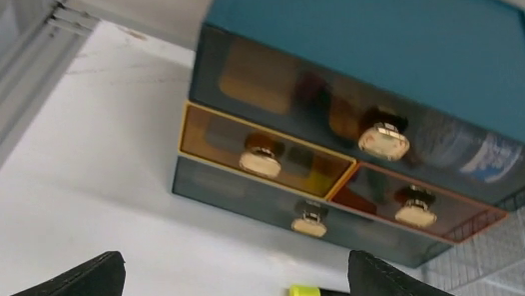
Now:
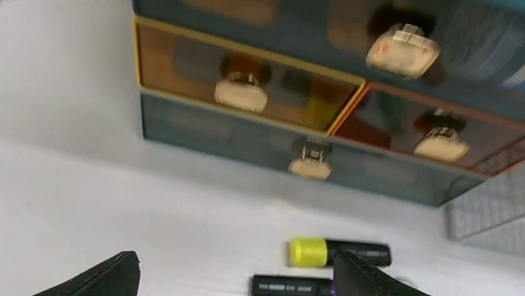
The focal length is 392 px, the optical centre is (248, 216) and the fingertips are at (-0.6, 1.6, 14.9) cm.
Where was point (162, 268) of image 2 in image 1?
out of view
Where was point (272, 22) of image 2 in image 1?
[287, 113]
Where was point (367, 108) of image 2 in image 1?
[358, 182]
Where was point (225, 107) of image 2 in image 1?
[245, 172]
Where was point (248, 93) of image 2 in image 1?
[265, 163]
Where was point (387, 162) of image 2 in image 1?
[374, 227]
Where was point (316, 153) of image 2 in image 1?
[315, 215]
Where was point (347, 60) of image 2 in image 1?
[343, 144]
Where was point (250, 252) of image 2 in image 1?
[254, 295]
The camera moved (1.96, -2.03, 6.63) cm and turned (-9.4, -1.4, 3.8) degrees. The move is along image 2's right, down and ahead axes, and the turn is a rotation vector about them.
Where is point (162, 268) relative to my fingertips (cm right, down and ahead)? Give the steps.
Same point in image 1: out of view, so can't triangulate
Depth ≈ 34.9 cm
Right of the camera = (x - centre x) * depth / focal length = (162 - 248) * 34.9 / 392 = -7.7 cm
Down from the camera = (y - centre y) * depth / focal length = (268 - 216) * 34.9 / 392 = 4.6 cm
From the fingertips = (right, down, depth) - fingertips = (-7.7, 4.6, 34.9) - (-0.6, 1.6, 14.9) = (-7.1, 3.0, 20.0) cm
Between the fingers? no
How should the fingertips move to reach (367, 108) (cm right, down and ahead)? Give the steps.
Same point in image 1: (358, 182)
Lens distortion: small
With the camera's turn undone = (358, 182) rotated by (9.4, 1.4, -3.8) degrees = (367, 107)
Shift in y = 107 - 108 = -1 px, too small to triangulate
Depth ≈ 29.6 cm
Right of the camera = (x - centre x) * depth / focal length = (367 - 248) * 29.6 / 392 = 9.0 cm
Down from the camera = (y - centre y) * depth / focal length = (108 - 216) * 29.6 / 392 = -8.2 cm
From the fingertips = (right, down, depth) - fingertips = (9.0, -8.2, 29.6) - (-0.6, 1.6, 14.9) = (9.6, -9.8, 14.7) cm
Between the fingers? no
